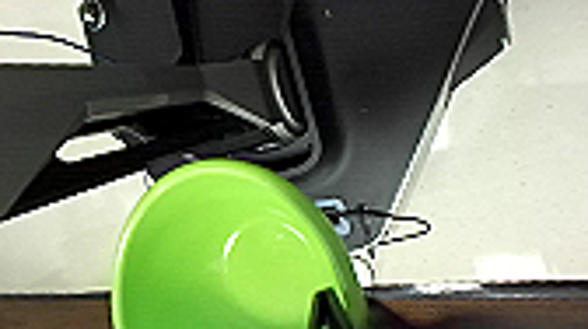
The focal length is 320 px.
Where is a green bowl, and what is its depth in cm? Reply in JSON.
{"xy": [232, 257], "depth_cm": 18.8}
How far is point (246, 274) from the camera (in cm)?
18.6
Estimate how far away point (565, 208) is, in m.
0.610
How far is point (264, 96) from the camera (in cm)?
34.9
